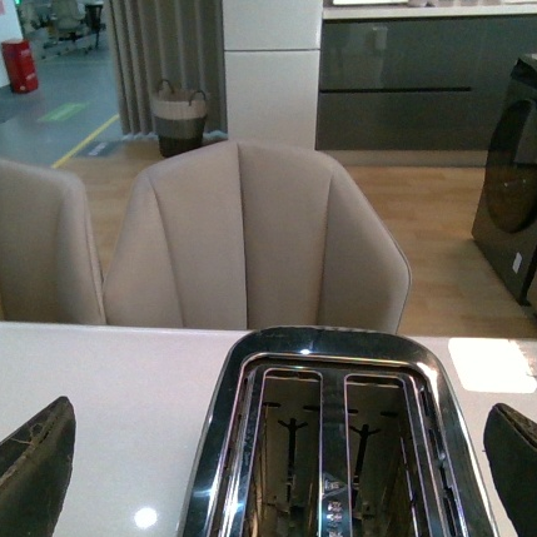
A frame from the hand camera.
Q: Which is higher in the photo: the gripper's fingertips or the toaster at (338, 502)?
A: the gripper's fingertips
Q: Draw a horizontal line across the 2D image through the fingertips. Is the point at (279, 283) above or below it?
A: above
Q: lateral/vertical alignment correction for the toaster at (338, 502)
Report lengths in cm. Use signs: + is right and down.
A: [4.3, 14.3]
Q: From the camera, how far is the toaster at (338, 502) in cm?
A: 25.2
